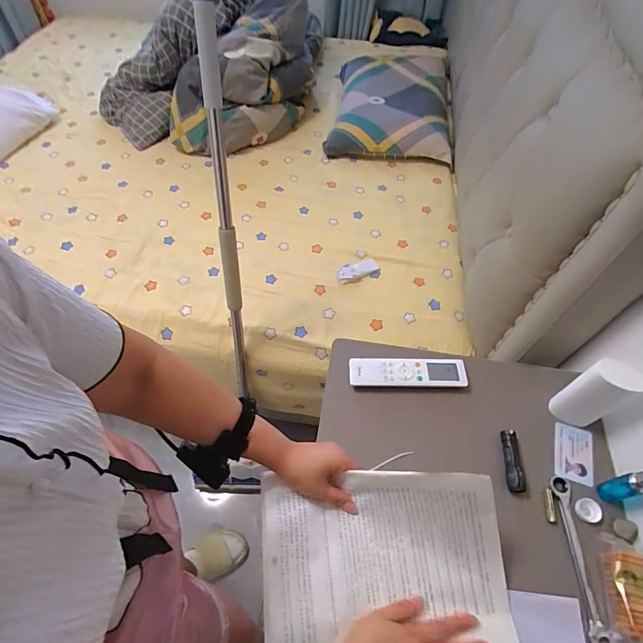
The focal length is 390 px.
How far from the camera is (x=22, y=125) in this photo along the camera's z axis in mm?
1268

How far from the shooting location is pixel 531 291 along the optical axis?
73.5cm

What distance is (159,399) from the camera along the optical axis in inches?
17.09

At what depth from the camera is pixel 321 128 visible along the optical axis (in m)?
1.283

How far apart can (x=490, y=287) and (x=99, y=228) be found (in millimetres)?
1048

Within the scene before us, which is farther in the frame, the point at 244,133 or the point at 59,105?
the point at 59,105

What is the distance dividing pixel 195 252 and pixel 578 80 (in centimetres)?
90.1

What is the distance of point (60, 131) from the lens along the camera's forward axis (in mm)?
1324

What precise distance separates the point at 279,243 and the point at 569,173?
0.701 meters

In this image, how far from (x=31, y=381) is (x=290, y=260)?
2.778ft

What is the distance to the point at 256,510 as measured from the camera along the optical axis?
1.249 meters

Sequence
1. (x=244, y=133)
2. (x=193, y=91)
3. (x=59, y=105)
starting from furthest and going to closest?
(x=59, y=105) > (x=244, y=133) > (x=193, y=91)

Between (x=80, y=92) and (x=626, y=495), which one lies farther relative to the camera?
(x=80, y=92)

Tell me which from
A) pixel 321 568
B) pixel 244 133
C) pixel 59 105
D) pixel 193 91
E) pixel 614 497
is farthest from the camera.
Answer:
pixel 59 105

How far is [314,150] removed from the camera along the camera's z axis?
1290 millimetres

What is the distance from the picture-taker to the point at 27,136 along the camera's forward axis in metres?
1.276

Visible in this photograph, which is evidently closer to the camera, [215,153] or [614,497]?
[614,497]

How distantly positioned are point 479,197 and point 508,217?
0.607 feet

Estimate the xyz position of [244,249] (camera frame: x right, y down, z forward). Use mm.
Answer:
(-214, -199, 1093)

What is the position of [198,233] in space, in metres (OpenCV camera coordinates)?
(-0.347, -0.248, 1.107)

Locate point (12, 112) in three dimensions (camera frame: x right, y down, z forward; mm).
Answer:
(-995, -673, 1263)

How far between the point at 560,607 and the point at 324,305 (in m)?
0.714

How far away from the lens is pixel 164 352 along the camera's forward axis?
43.9 centimetres
